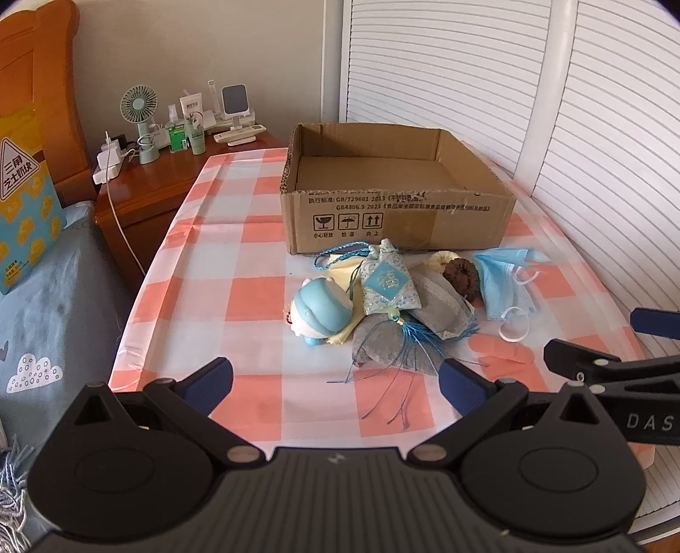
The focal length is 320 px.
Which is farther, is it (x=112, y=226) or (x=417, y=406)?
(x=112, y=226)

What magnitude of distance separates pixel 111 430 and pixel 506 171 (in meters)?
0.70

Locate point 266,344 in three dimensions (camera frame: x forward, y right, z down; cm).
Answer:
(25.8, -5.9, 5.0)

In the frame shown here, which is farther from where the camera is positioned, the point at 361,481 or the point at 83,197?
the point at 83,197

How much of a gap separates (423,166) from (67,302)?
635mm

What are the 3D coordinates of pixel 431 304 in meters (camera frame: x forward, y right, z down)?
(0.259, 0.080, 0.017)

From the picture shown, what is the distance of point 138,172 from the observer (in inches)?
24.76

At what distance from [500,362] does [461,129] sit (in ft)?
1.92

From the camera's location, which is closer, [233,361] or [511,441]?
[511,441]

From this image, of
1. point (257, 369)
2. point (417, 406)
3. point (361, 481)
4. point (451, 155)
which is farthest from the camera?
point (451, 155)

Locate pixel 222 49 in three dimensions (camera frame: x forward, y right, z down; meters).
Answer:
(0.721, -0.346, -0.708)

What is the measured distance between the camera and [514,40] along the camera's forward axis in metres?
0.40

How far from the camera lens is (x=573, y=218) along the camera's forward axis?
0.43 m

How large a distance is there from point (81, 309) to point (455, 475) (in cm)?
56.7

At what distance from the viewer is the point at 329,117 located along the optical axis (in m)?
1.04

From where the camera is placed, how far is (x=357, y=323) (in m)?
0.26

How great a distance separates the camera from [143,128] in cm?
62.0

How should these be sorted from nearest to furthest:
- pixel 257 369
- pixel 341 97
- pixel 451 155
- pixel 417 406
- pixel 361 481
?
1. pixel 361 481
2. pixel 417 406
3. pixel 257 369
4. pixel 451 155
5. pixel 341 97

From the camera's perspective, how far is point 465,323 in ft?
0.84

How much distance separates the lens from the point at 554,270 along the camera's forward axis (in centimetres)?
32.7

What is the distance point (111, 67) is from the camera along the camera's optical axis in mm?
568

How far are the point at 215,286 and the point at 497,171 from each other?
1.736ft

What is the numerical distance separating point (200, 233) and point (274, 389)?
0.23m
